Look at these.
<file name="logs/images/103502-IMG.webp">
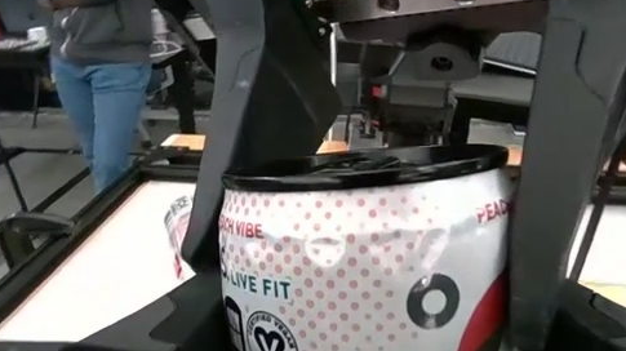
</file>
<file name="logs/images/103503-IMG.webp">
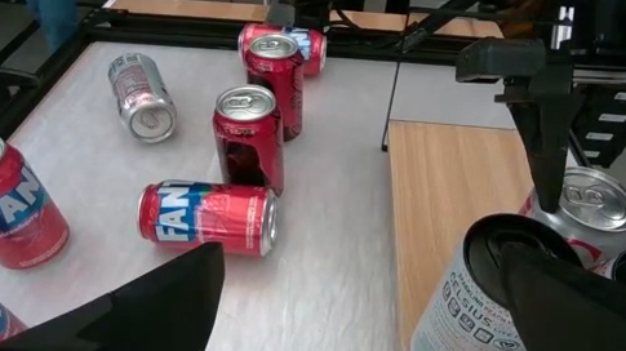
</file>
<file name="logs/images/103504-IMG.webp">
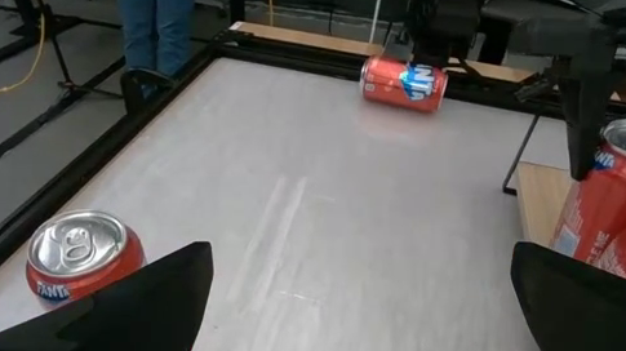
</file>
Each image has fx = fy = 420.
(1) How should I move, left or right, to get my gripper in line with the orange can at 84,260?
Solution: Left.
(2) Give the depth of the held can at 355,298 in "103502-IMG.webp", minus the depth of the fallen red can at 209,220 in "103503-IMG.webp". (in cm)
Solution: -31.5 cm.
